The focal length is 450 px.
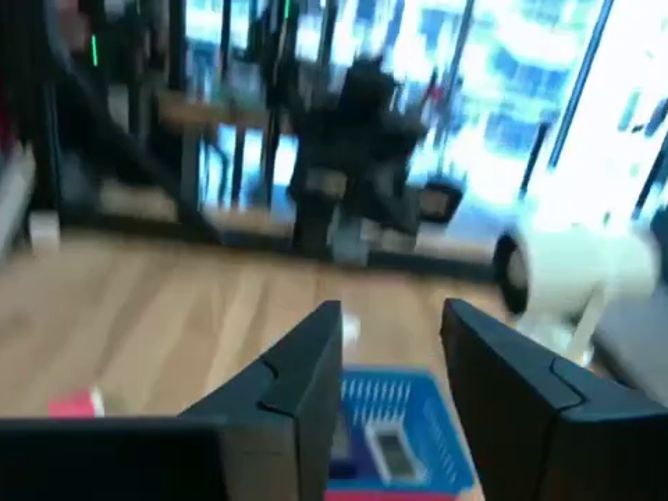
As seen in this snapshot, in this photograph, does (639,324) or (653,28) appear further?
(653,28)

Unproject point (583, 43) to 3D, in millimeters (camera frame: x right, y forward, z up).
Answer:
(2186, 3820, 1809)

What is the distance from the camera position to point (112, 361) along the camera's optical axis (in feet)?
1.41

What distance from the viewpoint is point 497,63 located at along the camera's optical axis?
3949mm

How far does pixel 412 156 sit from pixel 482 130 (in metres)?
4.06

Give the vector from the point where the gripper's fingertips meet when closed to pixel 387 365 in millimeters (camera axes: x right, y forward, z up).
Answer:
(41, 371, -104)

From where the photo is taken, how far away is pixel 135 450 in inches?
1.43

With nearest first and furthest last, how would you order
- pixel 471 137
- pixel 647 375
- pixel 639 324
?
1. pixel 647 375
2. pixel 639 324
3. pixel 471 137

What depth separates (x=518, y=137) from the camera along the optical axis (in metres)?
4.16

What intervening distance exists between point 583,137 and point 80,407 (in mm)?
4636

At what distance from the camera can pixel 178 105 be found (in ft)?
5.02

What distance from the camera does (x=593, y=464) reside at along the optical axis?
0.162 feet

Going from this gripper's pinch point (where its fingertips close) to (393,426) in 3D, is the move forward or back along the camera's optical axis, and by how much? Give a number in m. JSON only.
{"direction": "forward", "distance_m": 0.275}

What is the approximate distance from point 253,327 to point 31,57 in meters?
0.41

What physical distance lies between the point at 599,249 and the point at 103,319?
52.9 cm

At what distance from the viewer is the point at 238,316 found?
0.52 m

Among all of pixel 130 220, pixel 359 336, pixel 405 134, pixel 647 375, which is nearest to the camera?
pixel 405 134

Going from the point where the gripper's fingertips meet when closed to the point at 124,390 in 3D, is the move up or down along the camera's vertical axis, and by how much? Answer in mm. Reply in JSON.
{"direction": "down", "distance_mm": 103}

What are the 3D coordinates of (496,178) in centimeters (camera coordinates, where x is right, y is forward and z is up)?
(157.3, 432.1, 69.6)

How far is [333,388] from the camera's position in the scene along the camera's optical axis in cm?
8.8

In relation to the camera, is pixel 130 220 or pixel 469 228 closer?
pixel 130 220

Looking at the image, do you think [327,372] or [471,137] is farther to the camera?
[471,137]

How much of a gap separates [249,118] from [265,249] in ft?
3.43

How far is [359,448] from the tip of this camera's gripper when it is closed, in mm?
284

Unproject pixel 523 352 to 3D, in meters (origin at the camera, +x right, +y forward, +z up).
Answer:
(0.032, 0.075, -0.017)

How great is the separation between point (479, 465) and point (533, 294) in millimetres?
435

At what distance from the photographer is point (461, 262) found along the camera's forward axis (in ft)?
2.27
